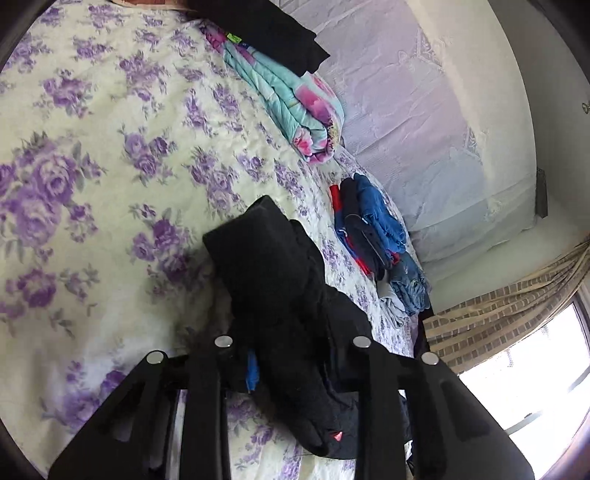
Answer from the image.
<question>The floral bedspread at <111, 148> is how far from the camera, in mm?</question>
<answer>Roughly 102 mm.</answer>
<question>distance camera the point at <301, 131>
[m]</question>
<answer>Roughly 0.422 m.</answer>
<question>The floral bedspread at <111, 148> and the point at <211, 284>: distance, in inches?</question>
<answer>Roughly 4.7 in.</answer>
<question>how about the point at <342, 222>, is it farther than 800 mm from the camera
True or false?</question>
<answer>False.</answer>
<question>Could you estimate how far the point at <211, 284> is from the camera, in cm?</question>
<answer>Roughly 15.2 cm.</answer>
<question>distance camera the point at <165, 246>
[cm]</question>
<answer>Roughly 12.6 cm.</answer>
